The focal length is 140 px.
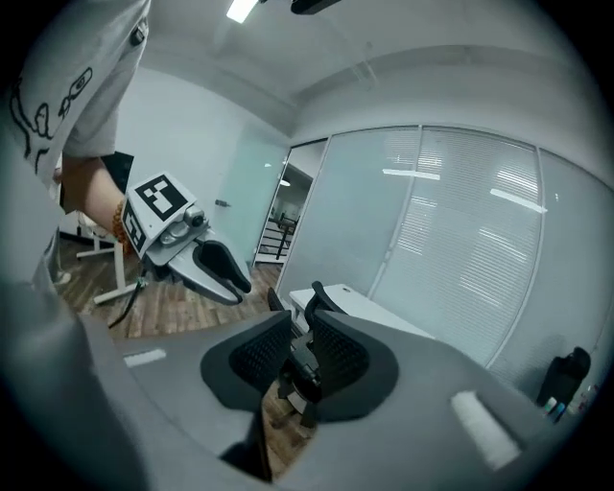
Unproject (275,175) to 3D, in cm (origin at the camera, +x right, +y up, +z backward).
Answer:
(-57.0, 123.3, -251.5)

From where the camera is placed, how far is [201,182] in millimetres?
1821

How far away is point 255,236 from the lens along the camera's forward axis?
8.791ft

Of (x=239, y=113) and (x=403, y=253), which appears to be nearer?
(x=403, y=253)

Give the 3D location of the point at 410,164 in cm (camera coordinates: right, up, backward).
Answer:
(94.8, 71.9, -107.3)

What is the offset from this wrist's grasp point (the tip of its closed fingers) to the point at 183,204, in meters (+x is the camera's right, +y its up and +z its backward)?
(-0.155, 0.103, -0.048)

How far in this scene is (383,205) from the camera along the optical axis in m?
1.220

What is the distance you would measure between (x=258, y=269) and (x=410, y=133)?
10.600ft

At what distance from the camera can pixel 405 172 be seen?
110.2 centimetres

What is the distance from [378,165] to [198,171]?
239.4 cm

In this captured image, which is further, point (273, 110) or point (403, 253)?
point (273, 110)

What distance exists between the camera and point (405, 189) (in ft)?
3.581

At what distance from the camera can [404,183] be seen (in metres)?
1.102

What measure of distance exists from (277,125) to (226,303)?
3009 mm

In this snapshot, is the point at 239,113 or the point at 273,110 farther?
the point at 273,110

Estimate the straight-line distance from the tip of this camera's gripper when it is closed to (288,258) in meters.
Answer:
1.931

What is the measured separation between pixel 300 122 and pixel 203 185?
2110 mm

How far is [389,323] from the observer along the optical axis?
795 millimetres

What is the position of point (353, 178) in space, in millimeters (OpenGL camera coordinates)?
(512, 700, -1477)

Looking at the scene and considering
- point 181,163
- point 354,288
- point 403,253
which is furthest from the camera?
point 181,163

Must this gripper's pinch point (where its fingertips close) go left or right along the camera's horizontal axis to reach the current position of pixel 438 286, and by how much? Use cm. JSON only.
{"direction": "right", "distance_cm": 96.7}

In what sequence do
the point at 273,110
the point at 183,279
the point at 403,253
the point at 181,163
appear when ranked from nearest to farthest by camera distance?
the point at 183,279, the point at 403,253, the point at 181,163, the point at 273,110

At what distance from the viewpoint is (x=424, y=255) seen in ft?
3.054

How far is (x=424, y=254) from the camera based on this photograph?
0.931 metres

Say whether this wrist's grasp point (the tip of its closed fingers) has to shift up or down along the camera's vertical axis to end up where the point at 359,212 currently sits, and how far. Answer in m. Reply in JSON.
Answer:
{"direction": "up", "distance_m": 0.354}

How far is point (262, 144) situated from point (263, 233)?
1.629 m

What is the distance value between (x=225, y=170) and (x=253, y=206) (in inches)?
30.28
